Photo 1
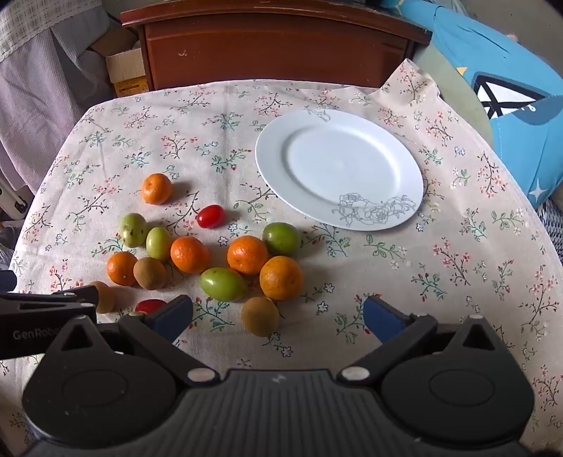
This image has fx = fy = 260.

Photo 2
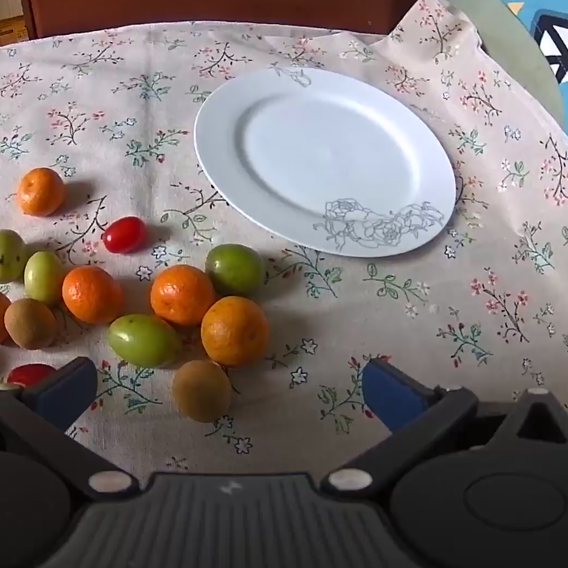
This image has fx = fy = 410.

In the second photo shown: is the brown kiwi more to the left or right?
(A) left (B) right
A
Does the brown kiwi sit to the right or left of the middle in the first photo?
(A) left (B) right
A
